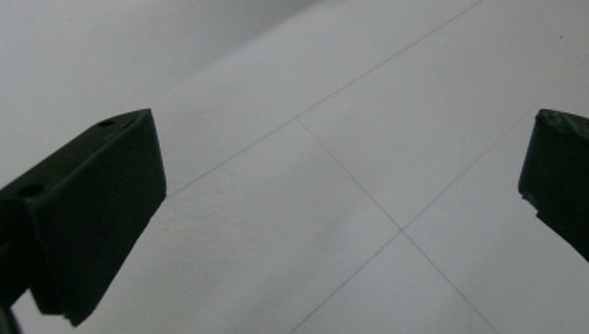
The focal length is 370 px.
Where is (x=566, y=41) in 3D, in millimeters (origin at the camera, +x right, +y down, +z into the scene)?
(222, -103, 278)

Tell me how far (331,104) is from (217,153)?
7.9cm

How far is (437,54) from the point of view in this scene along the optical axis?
26.2 cm

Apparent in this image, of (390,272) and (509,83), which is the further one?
(509,83)

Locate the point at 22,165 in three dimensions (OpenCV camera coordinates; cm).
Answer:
(-14.5, -0.1, 20.4)

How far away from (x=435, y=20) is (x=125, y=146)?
0.894 feet

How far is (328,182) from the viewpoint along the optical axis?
0.210 meters

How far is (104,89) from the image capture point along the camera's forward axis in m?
0.230

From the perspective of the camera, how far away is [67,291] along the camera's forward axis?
0.063 m

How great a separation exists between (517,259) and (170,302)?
0.183 metres

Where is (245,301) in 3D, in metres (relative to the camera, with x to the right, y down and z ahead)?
(-0.023, 0.065, 0.179)

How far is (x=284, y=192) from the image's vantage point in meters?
0.206

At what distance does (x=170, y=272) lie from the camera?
0.602 ft

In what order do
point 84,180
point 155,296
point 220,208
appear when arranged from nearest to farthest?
point 84,180, point 155,296, point 220,208

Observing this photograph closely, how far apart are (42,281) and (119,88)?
19.4 cm

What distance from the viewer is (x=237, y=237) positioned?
0.193 metres

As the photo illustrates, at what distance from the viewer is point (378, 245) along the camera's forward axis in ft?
0.638

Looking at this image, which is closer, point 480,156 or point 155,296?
point 155,296

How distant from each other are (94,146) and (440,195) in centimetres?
18.7

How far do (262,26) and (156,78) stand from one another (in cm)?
8.3

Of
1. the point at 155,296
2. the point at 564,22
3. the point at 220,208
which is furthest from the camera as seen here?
the point at 564,22

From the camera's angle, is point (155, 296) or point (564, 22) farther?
point (564, 22)

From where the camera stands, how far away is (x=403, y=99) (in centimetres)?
24.1
